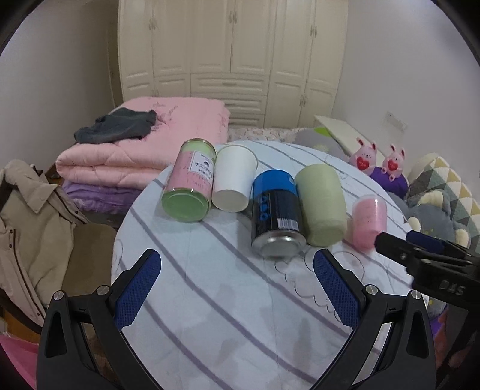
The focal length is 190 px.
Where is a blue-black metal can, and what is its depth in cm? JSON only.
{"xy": [277, 221], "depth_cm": 19.5}
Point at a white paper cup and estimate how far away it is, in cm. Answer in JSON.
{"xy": [237, 164], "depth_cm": 26.9}
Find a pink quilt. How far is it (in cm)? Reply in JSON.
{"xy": [125, 163], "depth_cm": 70.7}
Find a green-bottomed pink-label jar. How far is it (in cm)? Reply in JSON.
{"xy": [187, 194], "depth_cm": 22.4}
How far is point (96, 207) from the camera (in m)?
0.796
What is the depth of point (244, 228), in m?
0.255
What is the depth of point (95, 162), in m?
0.696
